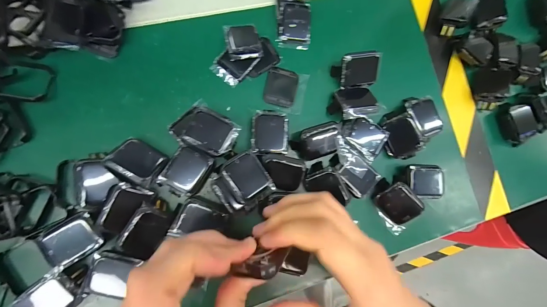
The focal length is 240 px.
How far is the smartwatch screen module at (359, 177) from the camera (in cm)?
25.2
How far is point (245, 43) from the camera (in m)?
0.248
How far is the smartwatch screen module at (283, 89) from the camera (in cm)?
26.1
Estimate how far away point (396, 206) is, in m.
0.253
